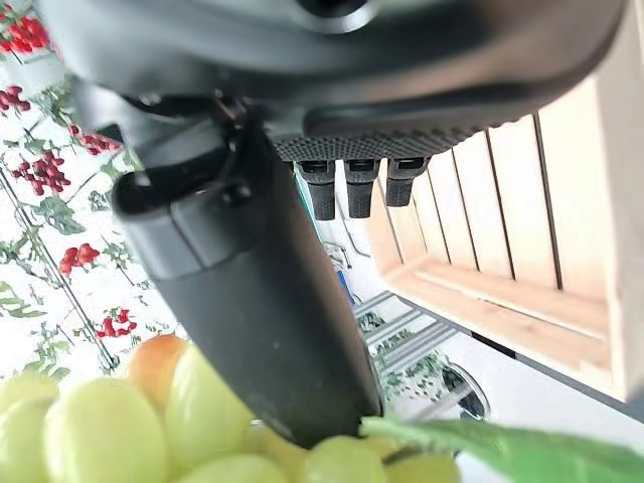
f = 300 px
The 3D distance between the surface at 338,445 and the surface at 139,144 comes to 9.1 centimeters.
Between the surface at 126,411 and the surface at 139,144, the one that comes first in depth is the surface at 139,144.
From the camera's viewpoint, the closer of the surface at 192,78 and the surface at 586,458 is the surface at 192,78.
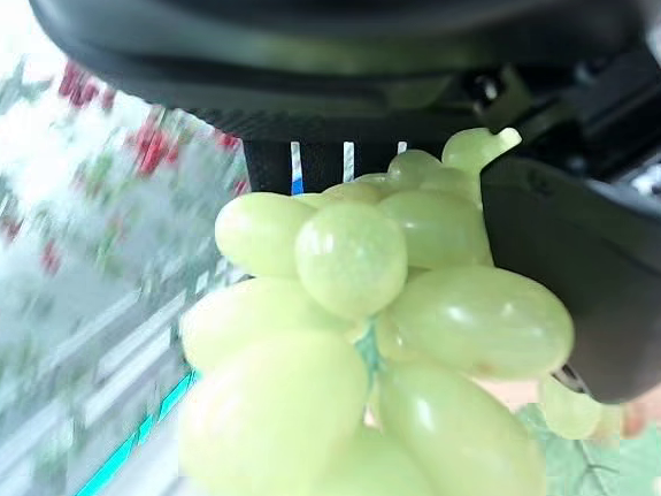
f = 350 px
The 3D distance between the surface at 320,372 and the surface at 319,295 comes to 1.3 centimeters.
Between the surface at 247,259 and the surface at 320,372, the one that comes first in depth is the surface at 320,372.
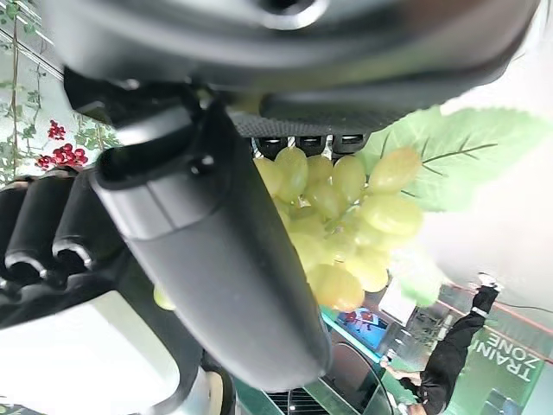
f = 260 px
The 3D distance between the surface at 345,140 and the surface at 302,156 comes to 2.3 centimeters.
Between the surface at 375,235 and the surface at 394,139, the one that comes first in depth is the surface at 375,235.
